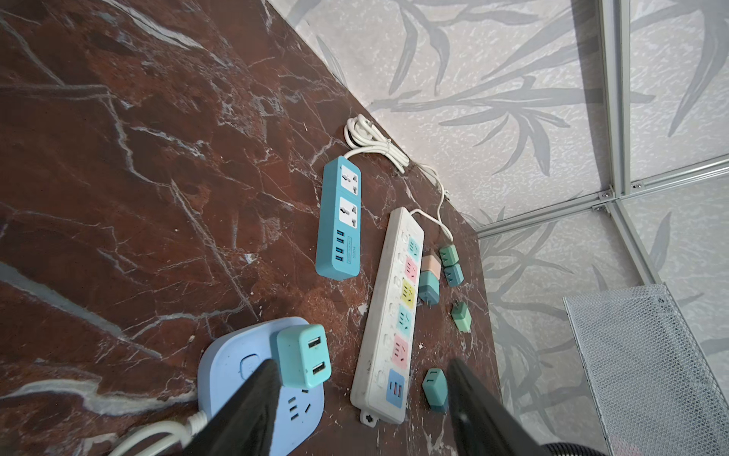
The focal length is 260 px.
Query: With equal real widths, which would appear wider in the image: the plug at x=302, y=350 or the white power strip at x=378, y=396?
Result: the plug
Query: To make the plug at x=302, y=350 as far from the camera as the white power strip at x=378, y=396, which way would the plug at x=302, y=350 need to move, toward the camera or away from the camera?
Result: away from the camera
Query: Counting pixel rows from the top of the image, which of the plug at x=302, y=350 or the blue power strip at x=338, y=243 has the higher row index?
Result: the plug
